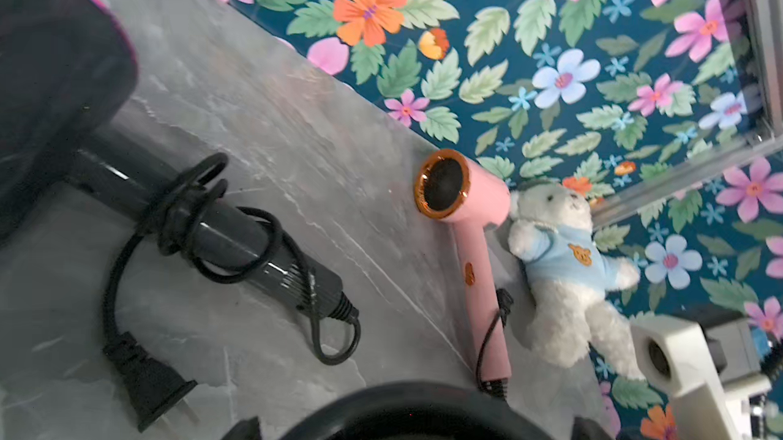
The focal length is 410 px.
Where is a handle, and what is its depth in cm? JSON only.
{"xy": [469, 235], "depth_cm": 45.8}
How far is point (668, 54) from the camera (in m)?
0.52
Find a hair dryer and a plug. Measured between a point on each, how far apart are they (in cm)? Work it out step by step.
Hair dryer: pixel (461, 194), depth ≈ 44.0 cm
Plug: pixel (155, 385), depth ≈ 20.6 cm
Offset in the image plane ≈ 20.0 cm
Depth offset = 44.0 − 20.6 = 23.4 cm
Straight-line distance = √(offset in the image plane² + depth offset²) = √(20.0² + 23.4²) = 30.8 cm
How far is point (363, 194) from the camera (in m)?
0.41
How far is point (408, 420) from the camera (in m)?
0.07
